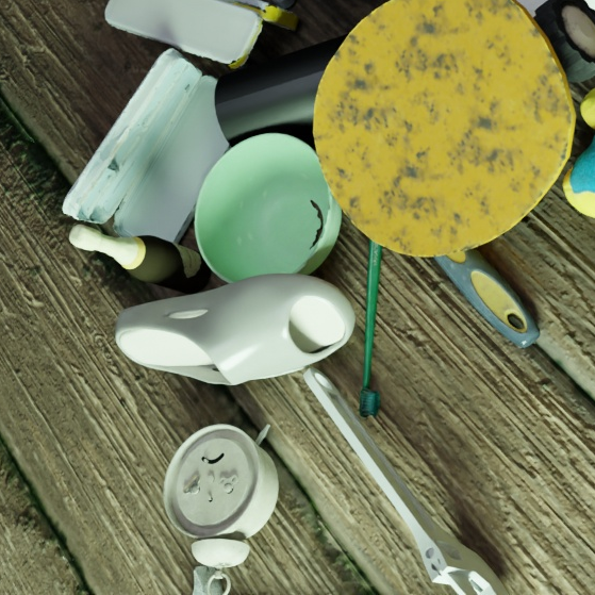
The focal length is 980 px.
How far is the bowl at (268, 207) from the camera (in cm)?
94.2
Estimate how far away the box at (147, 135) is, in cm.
103.4
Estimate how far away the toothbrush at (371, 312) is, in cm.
90.1
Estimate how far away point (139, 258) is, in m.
0.925
